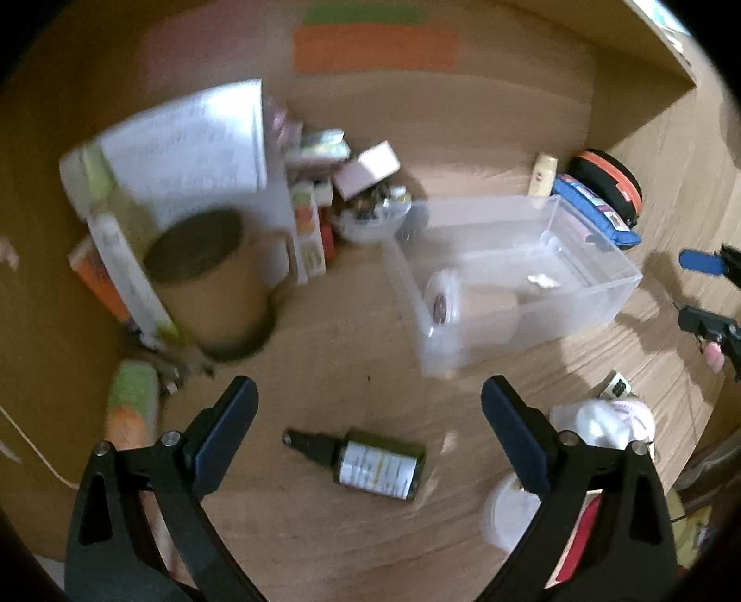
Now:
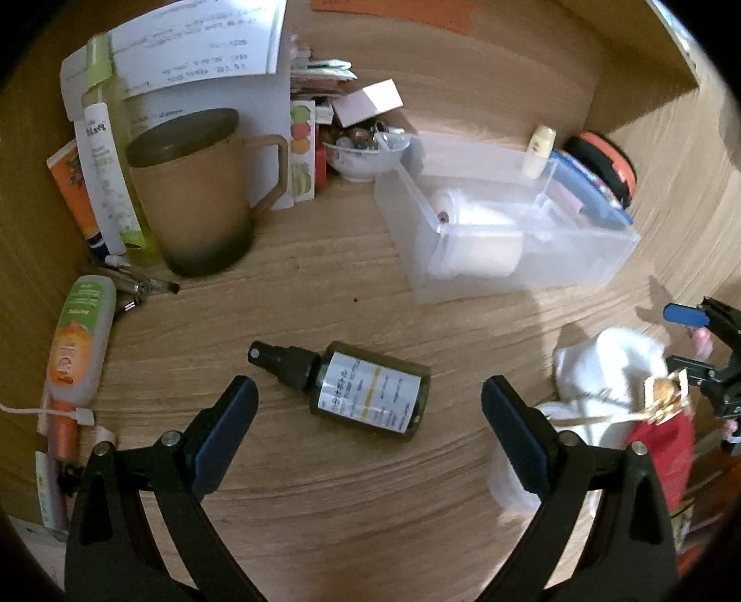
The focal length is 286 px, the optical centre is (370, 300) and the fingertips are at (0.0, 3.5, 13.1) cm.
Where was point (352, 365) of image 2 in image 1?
[363, 452]
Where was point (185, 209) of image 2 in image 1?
[207, 310]
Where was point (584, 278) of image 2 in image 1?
[585, 324]
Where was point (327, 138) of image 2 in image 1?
[331, 211]
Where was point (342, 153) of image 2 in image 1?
[347, 227]
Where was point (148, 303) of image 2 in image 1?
[188, 386]
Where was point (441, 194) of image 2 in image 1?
[435, 281]
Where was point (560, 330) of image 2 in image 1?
[559, 383]
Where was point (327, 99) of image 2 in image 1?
[325, 178]
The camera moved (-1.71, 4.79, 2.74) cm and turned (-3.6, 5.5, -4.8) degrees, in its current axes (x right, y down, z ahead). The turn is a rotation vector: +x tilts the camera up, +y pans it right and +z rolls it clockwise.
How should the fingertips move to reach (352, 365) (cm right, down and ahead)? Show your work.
Same point in image 1: (363, 452)
Lens distortion: too large to triangulate
Estimated depth: about 12.5 cm
Right of the camera = (x - centre x) * depth / focal length = (352 - 370) * 12.5 / 286 = -0.8 cm
Down from the camera = (y - centre y) * depth / focal length = (365 - 300) * 12.5 / 286 = 2.8 cm
Offset = (right, down, depth) - fingertips = (-0.8, 2.8, 12.5) - (0.0, 3.5, 13.1) = (-0.8, -0.7, -0.6) cm
Between the fingers? yes
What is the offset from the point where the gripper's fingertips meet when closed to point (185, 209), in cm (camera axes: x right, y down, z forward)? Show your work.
Same point in image 1: (207, 310)
Lens distortion: too large to triangulate
Estimated depth: about 15.2 cm
Right of the camera: about -12.1 cm
Down from the camera: about -6.0 cm
Offset = (right, down, depth) - fingertips = (-12.1, -6.0, 15.2) - (0.0, 3.5, 13.1) = (-12.1, -9.5, 2.1) cm
Between the fingers? no
